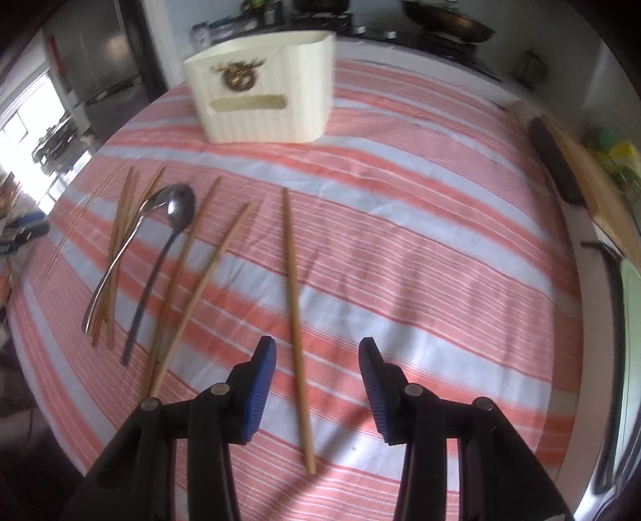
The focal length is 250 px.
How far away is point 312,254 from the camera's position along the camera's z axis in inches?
7.62

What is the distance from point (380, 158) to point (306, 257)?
146 millimetres

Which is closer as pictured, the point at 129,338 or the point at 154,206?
the point at 129,338

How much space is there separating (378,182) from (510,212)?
0.16 m

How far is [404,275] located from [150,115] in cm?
57.1

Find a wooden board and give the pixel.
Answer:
(589,172)

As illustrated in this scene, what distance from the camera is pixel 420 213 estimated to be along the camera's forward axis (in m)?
0.21

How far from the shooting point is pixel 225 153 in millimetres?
256

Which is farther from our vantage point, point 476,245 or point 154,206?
point 154,206

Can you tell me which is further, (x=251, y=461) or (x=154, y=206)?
(x=154, y=206)

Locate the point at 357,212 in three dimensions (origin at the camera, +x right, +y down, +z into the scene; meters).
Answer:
(0.036, -0.057, 0.210)

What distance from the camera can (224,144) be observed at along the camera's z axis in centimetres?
26.5

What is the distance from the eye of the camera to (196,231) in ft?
0.68

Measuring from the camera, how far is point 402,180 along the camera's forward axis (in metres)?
0.23

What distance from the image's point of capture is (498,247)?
0.624ft

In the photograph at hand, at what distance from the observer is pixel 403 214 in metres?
0.21

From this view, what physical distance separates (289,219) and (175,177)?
167mm

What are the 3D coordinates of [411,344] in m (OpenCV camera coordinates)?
(0.066, 0.047, 0.159)
